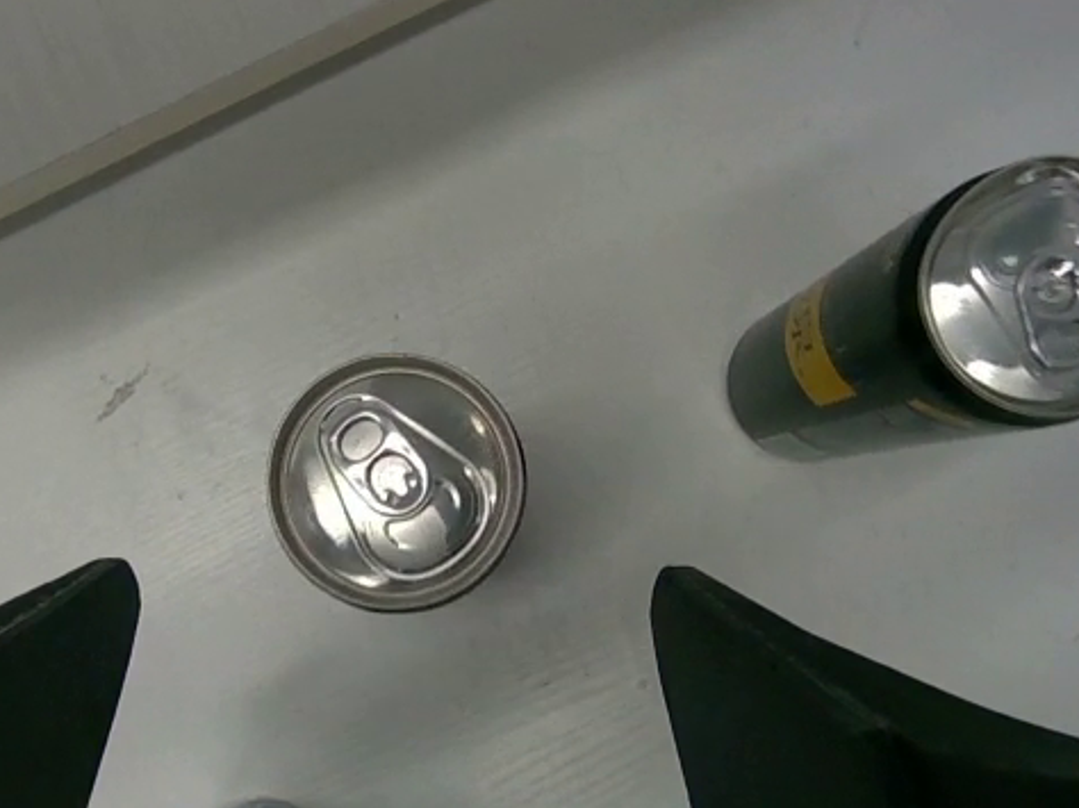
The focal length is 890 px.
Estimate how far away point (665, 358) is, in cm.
32.8
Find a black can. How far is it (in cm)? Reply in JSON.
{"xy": [1005, 312], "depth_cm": 18.3}
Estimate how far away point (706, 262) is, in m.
0.329
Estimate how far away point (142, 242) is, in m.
0.339
